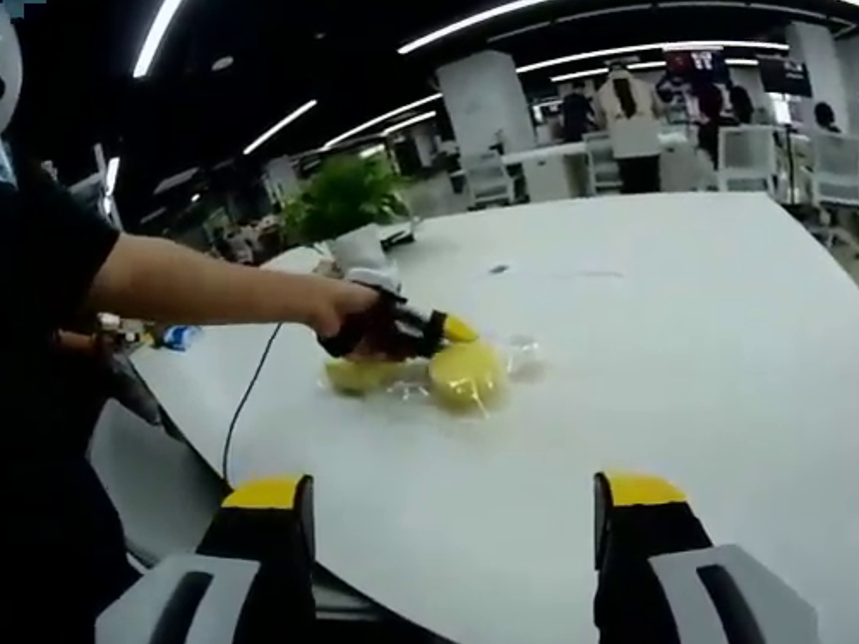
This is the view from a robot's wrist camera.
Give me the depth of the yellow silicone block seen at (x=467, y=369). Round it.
The camera sees the yellow silicone block seen at (x=467, y=369) at a depth of 39 centimeters.

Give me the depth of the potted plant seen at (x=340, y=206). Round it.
The camera sees the potted plant seen at (x=340, y=206) at a depth of 87 centimeters.

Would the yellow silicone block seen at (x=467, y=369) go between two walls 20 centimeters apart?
Yes

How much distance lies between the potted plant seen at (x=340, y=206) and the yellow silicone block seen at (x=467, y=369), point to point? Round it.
Straight-line distance, the potted plant seen at (x=340, y=206) to the yellow silicone block seen at (x=467, y=369): 66 centimeters.

